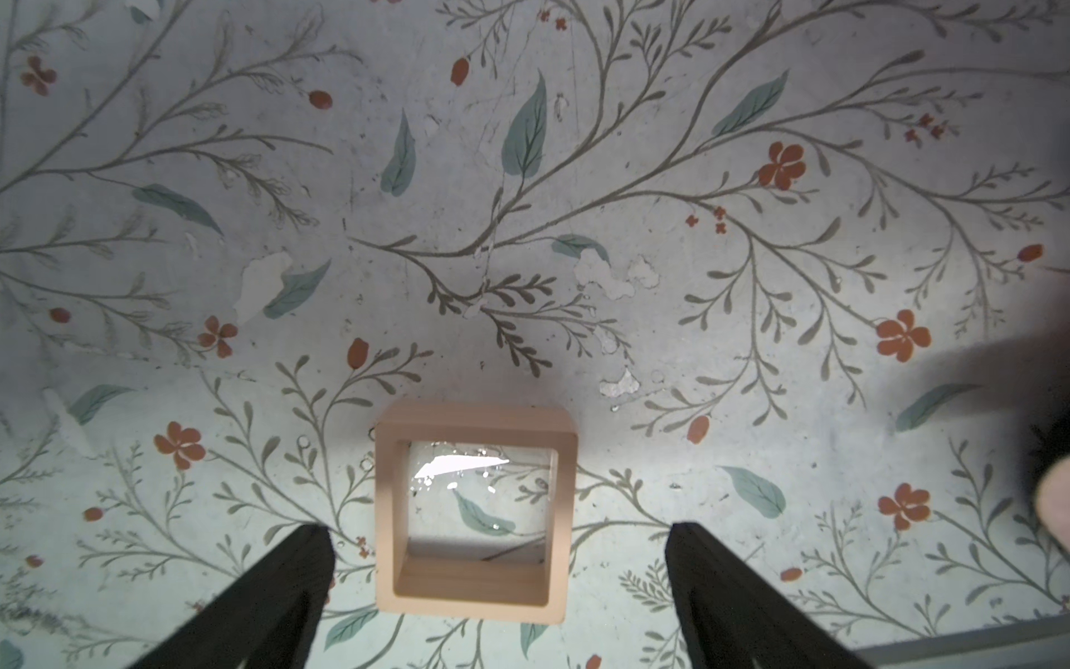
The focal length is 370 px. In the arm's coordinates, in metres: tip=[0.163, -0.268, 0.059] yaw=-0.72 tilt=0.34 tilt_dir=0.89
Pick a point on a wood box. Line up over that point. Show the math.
Wood box: pixel (472, 513)
Spot straight below the gripper: (511, 451)
Offset right in the image ≈ -0.016 m
Offset up in the image ≈ -0.024 m
Image right, in the arm's axes = (cos(yaw), sin(yaw)) = (cos(-0.72), sin(-0.72)) = (0.752, -0.659)
Image up, in the arm's axes = (-sin(yaw), cos(yaw)) = (0.659, 0.752)
Move = offset right × image right + offset up × image up = -0.016 × (0.752, -0.659) + (-0.024) × (0.659, 0.752) = (-0.028, -0.008) m
Target = tip + move = (0.163, -0.268) + (-0.028, -0.008) = (0.135, -0.276) m
Length of the move = √((-0.028)² + (-0.008)²) = 0.029 m
Already lined up (within 0.02 m)? 0.029 ≥ 0.02, so no
